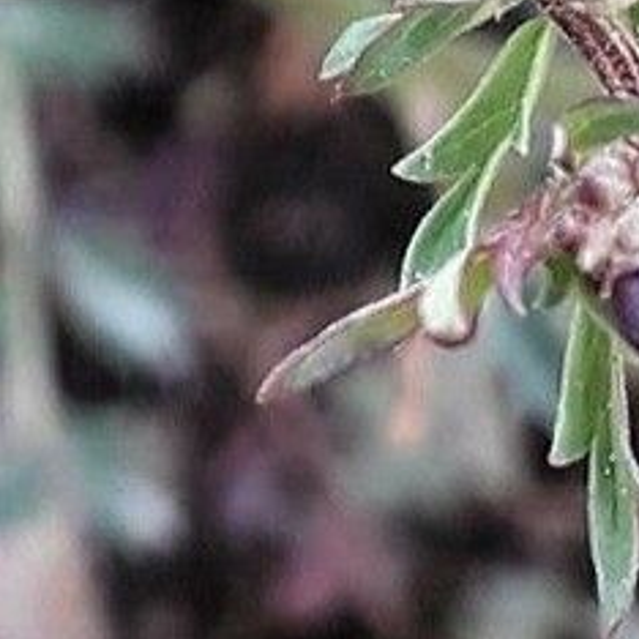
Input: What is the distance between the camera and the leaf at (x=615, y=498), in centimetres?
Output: 16
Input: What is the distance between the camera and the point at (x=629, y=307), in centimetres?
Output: 16
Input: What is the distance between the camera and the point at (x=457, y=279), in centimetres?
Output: 16
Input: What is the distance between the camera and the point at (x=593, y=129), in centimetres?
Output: 16
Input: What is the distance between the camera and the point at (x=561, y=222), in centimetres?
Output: 16
